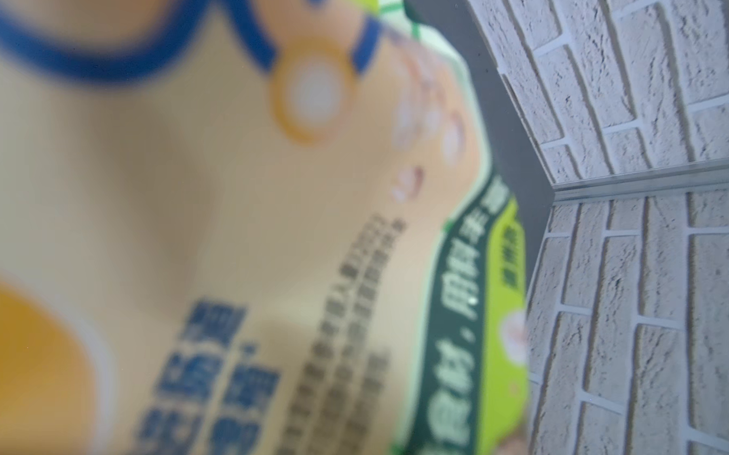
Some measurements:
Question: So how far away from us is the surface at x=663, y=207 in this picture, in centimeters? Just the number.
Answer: 44.1

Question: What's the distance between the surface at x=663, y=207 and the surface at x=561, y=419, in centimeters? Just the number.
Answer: 33.8

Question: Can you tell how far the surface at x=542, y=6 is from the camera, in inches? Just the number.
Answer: 15.8

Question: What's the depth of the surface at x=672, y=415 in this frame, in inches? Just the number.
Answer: 12.7

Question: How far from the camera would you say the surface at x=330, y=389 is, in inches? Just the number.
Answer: 3.1

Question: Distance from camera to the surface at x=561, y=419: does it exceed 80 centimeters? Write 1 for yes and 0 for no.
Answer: 0

